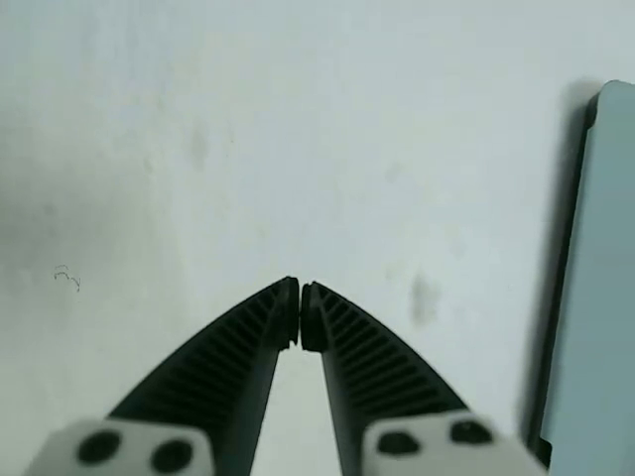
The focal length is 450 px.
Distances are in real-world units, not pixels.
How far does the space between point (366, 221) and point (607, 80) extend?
18.2cm

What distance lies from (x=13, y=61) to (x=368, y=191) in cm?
19.3

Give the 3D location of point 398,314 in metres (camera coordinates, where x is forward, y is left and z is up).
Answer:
(0.264, -0.041, -0.045)

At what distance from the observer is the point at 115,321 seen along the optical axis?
0.234 metres

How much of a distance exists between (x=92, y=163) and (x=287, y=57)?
0.116 m

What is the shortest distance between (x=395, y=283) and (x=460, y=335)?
0.053 m

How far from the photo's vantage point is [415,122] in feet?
0.859

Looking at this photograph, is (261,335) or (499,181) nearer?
(261,335)

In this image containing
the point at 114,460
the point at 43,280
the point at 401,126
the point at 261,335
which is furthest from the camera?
the point at 401,126

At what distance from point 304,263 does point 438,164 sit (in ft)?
0.324

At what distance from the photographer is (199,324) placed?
243 mm

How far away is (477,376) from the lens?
0.902 feet

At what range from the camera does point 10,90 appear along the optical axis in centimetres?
22.0

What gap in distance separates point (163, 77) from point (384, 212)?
0.140 meters

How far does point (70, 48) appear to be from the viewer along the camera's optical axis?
0.225m

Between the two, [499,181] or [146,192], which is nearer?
[146,192]

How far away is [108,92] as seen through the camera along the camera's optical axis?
22.9cm

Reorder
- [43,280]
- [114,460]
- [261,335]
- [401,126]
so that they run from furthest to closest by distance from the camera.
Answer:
[401,126]
[43,280]
[261,335]
[114,460]

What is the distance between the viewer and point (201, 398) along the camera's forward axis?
88 millimetres

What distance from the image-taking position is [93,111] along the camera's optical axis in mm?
228

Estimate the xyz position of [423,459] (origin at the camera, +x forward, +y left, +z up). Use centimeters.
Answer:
(7.3, -1.5, -3.6)

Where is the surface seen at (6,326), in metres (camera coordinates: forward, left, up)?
(0.224, 0.161, -0.044)
